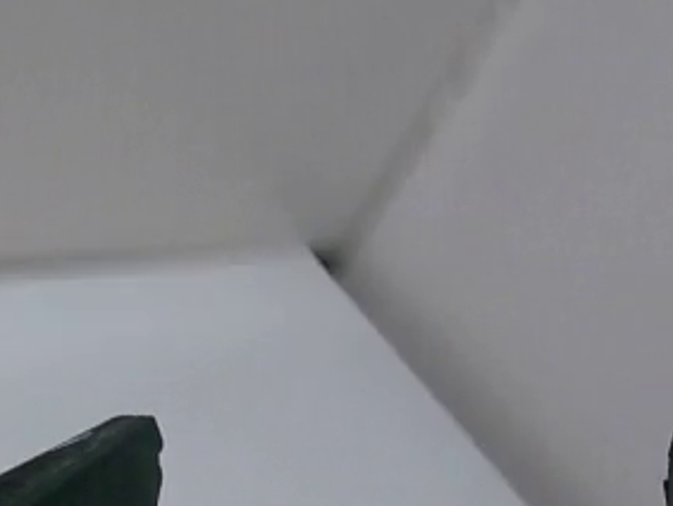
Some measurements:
Depth of point (110, 182) from the viewer?
a: 392.2 cm b: 81.5 cm c: 178.7 cm
b
Estimate the camera's range to point (378, 356).
a: 56.3 cm b: 183.3 cm c: 330.7 cm d: 101.6 cm
d
From the camera, how far is point (425, 426)?
a: 53.2 cm b: 96.0 cm c: 173.5 cm d: 29.4 cm
b
Tell me how far it is between point (425, 426) and point (378, 356).
a: 2.8 cm b: 18.3 cm c: 5.3 cm d: 9.8 cm
d
What's the length of the vector from point (342, 485) to point (101, 273)?
a: 41.9 cm b: 60.0 cm c: 85.9 cm d: 29.2 cm
d
how far away is point (452, 375) from the camera in this shot
a: 103.6 cm b: 281.8 cm c: 170.9 cm
a
